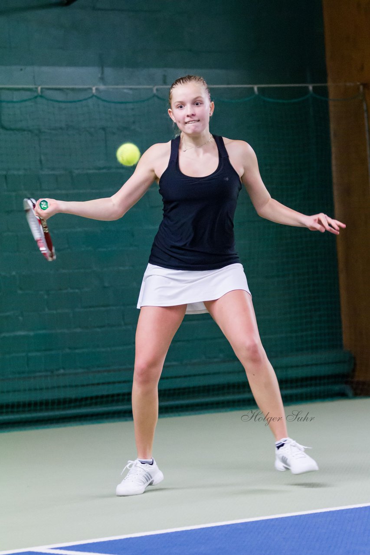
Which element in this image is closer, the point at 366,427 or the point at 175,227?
the point at 175,227

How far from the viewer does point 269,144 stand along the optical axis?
11.2 meters

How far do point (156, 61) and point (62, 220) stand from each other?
148 centimetres

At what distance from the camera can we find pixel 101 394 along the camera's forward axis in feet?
33.2

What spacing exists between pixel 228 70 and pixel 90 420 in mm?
2995

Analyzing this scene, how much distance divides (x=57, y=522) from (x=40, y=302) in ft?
17.4

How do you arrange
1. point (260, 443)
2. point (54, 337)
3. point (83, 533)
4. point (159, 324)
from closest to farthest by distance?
point (83, 533) → point (159, 324) → point (260, 443) → point (54, 337)

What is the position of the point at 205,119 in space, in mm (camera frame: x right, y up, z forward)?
(82, 622, 5789)

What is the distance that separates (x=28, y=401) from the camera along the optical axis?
32.7 ft

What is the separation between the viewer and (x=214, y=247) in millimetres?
5820

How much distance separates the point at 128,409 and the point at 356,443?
295 centimetres

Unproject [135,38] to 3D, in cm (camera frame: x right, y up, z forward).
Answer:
(-37, 178, 1096)

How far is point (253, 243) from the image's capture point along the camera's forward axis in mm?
11164

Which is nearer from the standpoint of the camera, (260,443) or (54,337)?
(260,443)

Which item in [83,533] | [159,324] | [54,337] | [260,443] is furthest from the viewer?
[54,337]

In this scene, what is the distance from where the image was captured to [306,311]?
11.3 meters

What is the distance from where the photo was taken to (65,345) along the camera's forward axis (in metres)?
10.4

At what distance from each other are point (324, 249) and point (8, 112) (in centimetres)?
276

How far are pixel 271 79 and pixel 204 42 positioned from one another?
24.3 inches

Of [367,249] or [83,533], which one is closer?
[83,533]

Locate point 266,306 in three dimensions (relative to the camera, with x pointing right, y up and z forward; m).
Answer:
(0.62, -0.22, 11.16)

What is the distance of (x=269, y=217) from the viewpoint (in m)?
6.15

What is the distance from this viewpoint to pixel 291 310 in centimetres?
1127
